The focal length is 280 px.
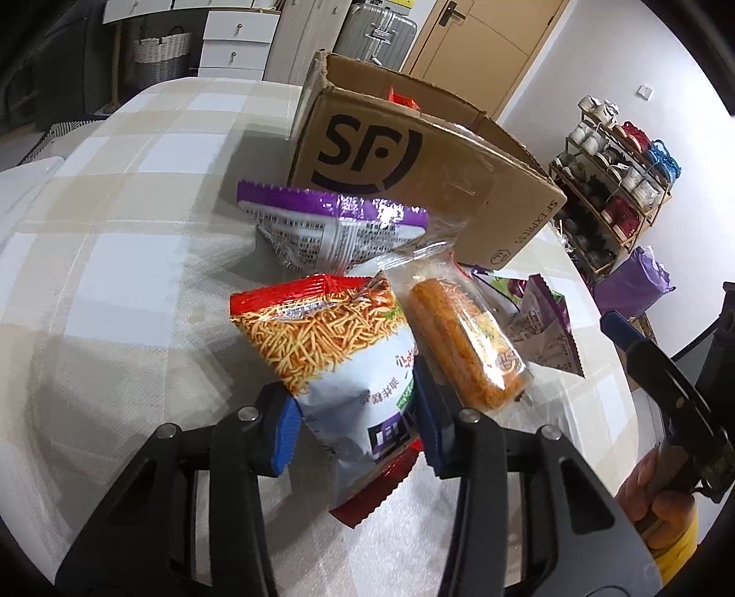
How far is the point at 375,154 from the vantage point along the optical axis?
13.4 cm

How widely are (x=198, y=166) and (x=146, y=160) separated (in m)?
0.06

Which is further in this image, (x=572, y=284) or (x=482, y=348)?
(x=572, y=284)

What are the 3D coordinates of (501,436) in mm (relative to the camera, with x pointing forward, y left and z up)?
(63, -38, -40)

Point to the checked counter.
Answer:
(115,257)

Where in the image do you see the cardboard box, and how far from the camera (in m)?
(441, 183), 0.153 m

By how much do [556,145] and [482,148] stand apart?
2.38 m

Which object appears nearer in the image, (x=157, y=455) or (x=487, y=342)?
(x=157, y=455)

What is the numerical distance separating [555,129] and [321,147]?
2521mm

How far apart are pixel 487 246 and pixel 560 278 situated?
208 millimetres

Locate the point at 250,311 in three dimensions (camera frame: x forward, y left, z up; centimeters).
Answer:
(9.4, 3.9, -0.8)

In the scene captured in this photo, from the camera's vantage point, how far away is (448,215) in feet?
0.57

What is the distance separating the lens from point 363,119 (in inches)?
4.64

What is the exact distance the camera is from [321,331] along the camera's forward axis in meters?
0.09

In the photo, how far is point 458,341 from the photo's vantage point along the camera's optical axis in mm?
144

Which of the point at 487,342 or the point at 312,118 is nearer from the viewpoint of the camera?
the point at 312,118

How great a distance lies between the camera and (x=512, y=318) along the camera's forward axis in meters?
0.19

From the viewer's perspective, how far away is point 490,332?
0.15 meters

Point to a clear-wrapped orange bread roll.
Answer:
(463,339)

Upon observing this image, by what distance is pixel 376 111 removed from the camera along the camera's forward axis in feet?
0.38

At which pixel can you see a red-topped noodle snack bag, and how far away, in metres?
(331,339), 0.093 metres
